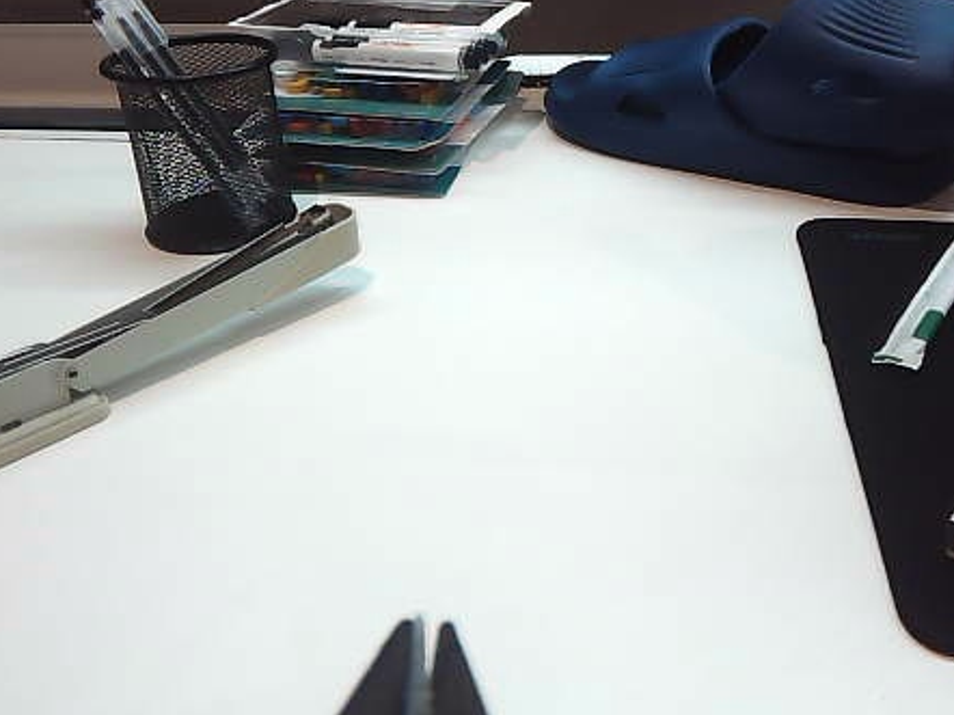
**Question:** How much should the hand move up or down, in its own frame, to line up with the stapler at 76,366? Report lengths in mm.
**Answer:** 159 millimetres down

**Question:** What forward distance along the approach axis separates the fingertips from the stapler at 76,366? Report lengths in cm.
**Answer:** around 25.0 centimetres

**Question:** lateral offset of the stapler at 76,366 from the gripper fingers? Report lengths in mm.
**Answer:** 173 millimetres left

